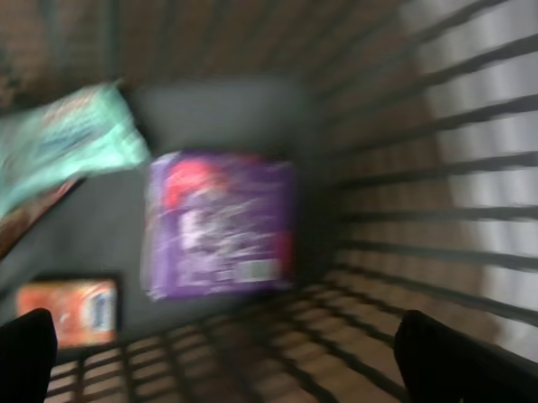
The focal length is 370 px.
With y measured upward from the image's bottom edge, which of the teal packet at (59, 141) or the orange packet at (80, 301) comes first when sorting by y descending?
the teal packet
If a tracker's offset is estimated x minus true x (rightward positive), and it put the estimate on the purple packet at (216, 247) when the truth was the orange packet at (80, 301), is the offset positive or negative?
positive
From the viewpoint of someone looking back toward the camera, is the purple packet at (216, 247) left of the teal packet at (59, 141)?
yes
